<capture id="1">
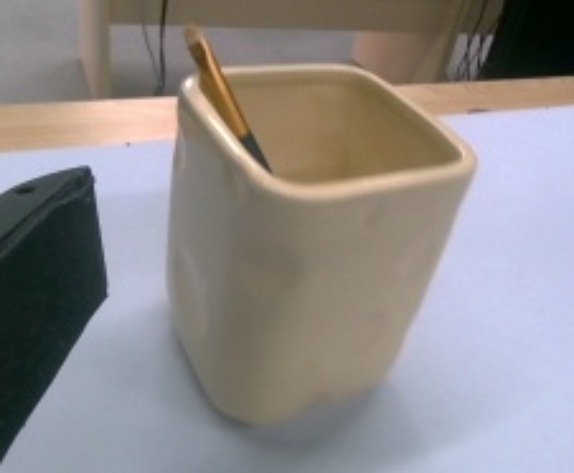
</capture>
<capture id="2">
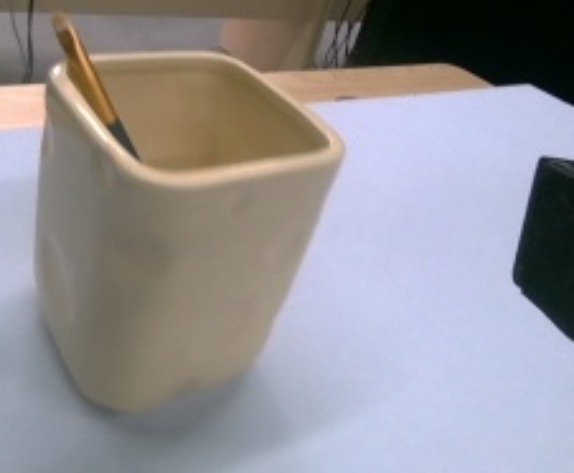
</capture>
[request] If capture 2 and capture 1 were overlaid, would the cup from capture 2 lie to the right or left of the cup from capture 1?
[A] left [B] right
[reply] [A]
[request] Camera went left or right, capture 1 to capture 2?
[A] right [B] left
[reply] [A]
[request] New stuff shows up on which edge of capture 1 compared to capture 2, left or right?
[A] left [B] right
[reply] [A]
